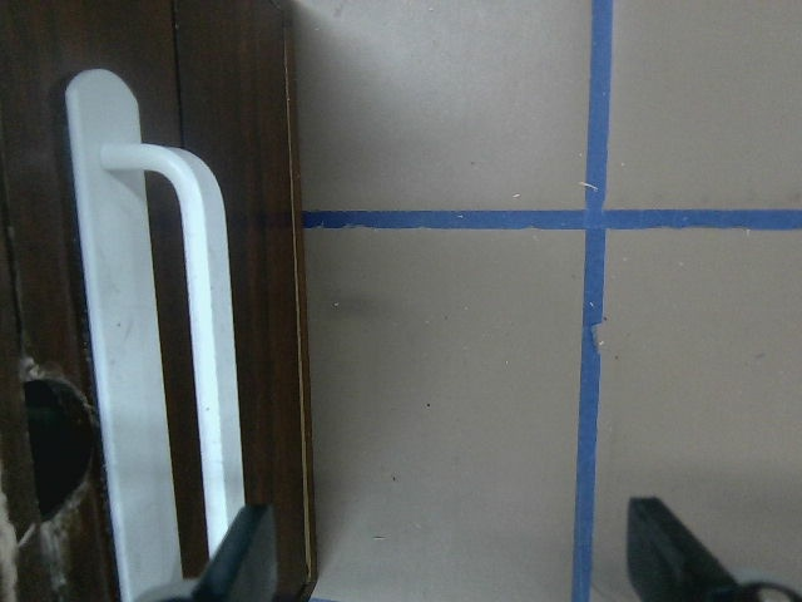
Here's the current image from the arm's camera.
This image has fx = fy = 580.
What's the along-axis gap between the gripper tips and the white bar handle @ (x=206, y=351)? Approx. 0.5 inches.
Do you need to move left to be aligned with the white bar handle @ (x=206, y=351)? yep
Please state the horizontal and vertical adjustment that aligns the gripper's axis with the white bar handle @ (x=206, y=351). Left: 2.7 inches; up: 1.7 inches.
